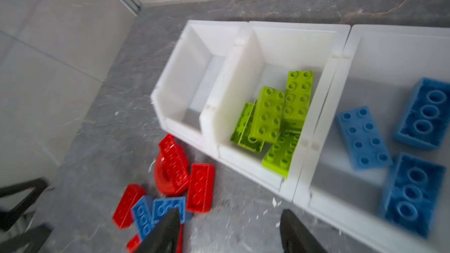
Which of the two, the green brick @ x=268, y=111 or the blue lego @ x=415, y=177, is closer to the gripper's fingertips right now? -> the green brick
Would the gripper be described as being to the right of the studs-up blue brick @ x=367, y=149? -> no
Advancing 1.8 in: do the gripper fingertips pass the studs-up blue brick @ x=367, y=149? -> no
